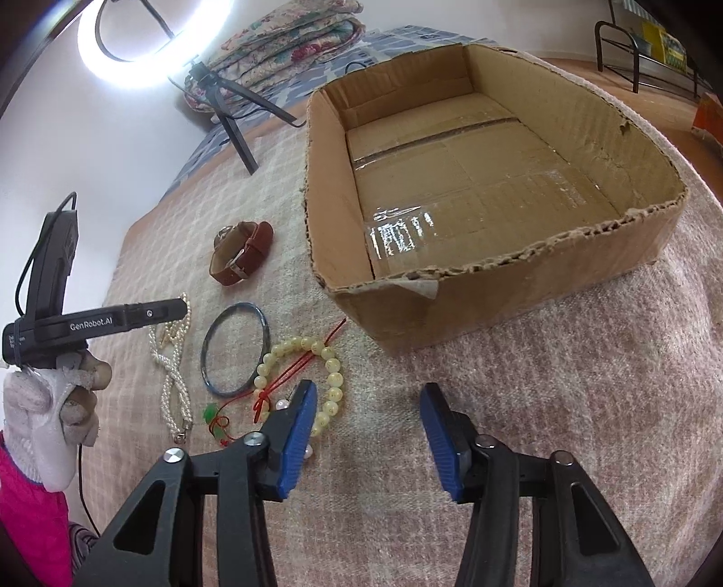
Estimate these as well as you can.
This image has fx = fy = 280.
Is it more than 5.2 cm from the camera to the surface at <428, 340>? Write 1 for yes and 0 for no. 1
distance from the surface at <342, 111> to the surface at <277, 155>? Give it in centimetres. 11.3 cm.
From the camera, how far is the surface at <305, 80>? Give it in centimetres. 61.3 cm.
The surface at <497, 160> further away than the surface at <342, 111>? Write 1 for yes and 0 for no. 0
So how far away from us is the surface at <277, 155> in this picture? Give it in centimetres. 30.2 cm.
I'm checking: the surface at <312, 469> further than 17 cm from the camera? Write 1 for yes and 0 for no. 0
